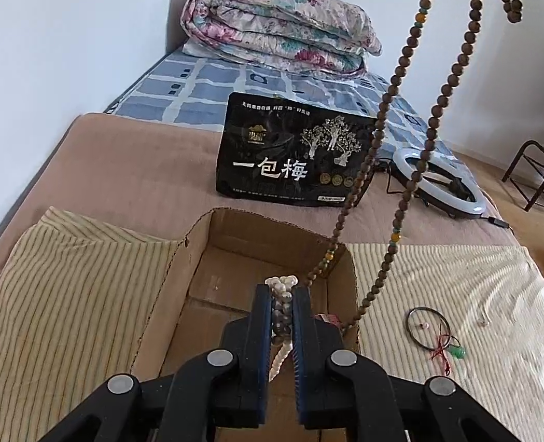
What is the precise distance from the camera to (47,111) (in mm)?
399

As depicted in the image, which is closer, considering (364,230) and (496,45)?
(364,230)

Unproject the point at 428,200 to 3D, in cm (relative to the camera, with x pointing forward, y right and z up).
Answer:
(58.3, 30.9, 4.0)

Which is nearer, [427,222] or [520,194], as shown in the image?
[427,222]

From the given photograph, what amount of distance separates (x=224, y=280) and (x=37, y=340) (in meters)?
0.215

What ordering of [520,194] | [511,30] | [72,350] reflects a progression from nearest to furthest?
[72,350], [511,30], [520,194]

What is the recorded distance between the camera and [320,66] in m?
1.093

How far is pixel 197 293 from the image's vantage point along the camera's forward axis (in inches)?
12.79

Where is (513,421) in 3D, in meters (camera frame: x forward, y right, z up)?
(0.265, 0.312, -0.265)

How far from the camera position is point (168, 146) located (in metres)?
0.526

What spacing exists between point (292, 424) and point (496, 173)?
2.261m

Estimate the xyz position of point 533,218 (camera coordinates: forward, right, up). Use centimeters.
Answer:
(149.1, 160.9, 0.8)

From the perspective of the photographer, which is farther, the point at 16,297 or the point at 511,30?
the point at 511,30

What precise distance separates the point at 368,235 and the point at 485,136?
6.367 feet

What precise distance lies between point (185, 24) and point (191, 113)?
1.703 ft

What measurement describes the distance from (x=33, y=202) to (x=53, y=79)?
0.201 m

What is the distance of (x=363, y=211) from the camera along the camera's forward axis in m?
0.526

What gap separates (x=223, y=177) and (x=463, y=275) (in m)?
0.414

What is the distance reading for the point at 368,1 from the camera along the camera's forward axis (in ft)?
4.223

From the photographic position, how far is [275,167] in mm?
459

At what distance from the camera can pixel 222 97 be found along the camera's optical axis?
77.5 centimetres

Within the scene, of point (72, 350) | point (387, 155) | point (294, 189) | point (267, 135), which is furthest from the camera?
point (387, 155)

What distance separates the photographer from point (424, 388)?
6.2 centimetres
